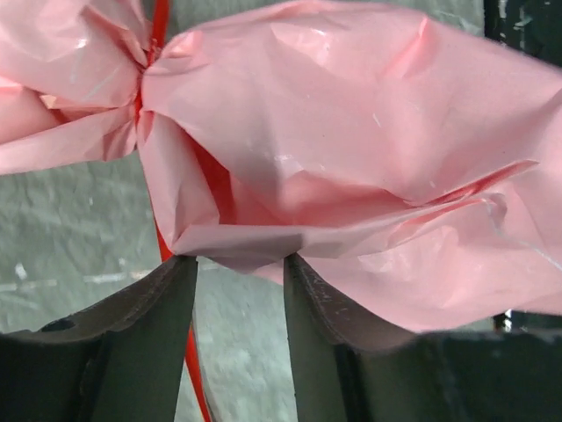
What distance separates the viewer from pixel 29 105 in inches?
5.60

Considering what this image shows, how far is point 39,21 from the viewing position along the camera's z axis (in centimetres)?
13.0

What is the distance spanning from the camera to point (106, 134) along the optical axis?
0.16 metres

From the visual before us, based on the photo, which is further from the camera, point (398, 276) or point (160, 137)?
point (398, 276)

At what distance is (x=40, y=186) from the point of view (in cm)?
19.6

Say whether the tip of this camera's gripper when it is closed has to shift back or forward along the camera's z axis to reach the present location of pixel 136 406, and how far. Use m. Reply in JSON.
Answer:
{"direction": "back", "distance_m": 0.078}

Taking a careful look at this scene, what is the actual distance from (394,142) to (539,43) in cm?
9.9

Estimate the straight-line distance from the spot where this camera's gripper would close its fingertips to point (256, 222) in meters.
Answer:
0.01

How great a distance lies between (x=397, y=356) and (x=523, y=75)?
0.463 feet

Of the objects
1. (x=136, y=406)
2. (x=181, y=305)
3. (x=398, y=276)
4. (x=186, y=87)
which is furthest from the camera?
(x=398, y=276)

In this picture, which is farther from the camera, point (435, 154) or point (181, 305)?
point (435, 154)

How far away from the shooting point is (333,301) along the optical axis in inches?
3.67

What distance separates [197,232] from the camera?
128 mm

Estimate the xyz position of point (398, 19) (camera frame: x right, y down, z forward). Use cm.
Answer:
(4.3, -7.0, 14.2)

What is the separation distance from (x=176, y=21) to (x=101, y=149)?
0.07 metres

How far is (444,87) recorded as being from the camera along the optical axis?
14.4cm

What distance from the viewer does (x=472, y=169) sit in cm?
14.7

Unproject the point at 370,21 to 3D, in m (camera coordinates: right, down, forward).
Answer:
(0.032, -0.068, 0.139)

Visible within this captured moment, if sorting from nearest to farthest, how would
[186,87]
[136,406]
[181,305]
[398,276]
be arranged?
[136,406], [181,305], [186,87], [398,276]

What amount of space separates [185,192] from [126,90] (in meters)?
0.05

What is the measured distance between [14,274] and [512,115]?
0.25m

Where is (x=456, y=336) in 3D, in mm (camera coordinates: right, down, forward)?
(16, 11, 35)

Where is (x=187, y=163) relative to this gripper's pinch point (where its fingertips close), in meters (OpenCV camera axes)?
(-0.017, -0.035, -0.014)

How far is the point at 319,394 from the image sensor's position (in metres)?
0.06

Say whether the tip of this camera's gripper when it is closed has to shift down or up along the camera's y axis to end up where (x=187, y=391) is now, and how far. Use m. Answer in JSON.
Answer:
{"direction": "down", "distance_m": 0.086}

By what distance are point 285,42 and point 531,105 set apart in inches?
3.56

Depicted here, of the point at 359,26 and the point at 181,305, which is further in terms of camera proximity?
the point at 359,26
